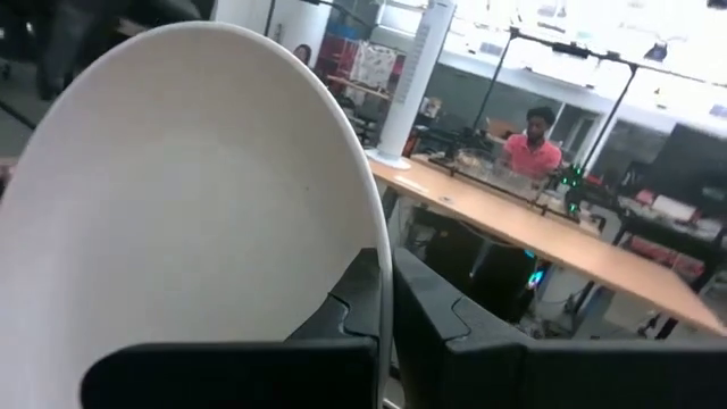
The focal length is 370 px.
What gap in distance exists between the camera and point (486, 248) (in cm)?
231.9

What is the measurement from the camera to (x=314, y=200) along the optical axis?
0.15 m

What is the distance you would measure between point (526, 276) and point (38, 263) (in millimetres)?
2448

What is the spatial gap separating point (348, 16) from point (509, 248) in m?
3.22

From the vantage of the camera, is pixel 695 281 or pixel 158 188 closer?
pixel 158 188

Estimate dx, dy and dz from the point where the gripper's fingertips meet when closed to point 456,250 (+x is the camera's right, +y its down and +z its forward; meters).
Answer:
(0.557, 0.274, 2.127)

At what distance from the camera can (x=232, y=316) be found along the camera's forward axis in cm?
16.6

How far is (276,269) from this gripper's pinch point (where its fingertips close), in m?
0.07

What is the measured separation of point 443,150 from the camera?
2.83 metres

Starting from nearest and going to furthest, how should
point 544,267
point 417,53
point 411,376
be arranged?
point 411,376 → point 417,53 → point 544,267

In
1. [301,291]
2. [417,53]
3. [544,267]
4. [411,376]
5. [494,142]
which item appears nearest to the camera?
[411,376]

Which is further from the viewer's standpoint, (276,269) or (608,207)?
(608,207)

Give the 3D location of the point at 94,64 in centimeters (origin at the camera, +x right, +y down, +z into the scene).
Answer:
(-11.4, -5.9, 15.7)

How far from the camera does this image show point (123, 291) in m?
0.18

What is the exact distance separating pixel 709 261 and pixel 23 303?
2814 millimetres

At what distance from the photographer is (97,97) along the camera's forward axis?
0.534 ft

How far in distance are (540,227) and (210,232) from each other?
1.99 meters

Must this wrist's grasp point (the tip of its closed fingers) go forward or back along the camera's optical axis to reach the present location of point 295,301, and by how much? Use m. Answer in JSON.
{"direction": "forward", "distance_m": 0.046}

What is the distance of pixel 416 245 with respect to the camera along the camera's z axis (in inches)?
92.54

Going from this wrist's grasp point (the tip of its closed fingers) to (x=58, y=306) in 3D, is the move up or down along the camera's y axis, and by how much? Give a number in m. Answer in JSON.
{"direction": "down", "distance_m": 0.030}

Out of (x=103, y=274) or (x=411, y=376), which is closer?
(x=411, y=376)

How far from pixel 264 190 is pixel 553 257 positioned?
1.63m

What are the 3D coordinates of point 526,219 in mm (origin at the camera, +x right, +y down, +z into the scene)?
(866, 95, 1948)

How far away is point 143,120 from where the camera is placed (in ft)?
0.56

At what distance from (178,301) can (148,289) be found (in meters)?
0.02

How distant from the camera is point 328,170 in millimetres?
144

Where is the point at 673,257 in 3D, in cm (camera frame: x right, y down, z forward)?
(185.1, 33.0, 218.5)
